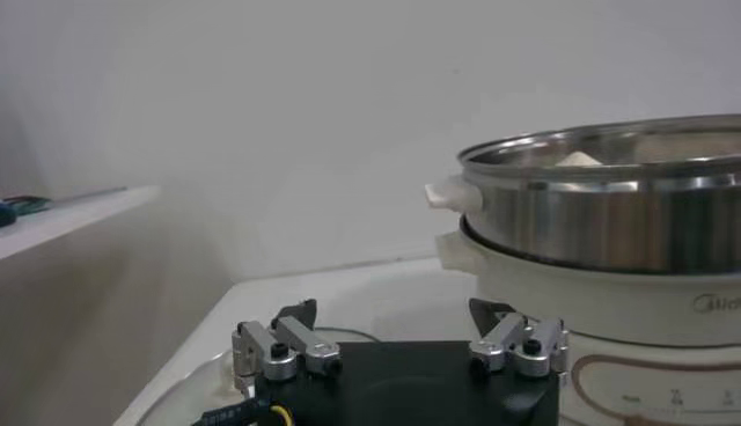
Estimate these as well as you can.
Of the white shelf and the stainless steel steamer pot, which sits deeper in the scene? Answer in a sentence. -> I'd go with the white shelf.
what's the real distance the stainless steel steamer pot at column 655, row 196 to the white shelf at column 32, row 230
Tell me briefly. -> About 53.9 centimetres apart.
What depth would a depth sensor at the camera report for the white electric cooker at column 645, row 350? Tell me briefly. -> About 26.0 centimetres from the camera.
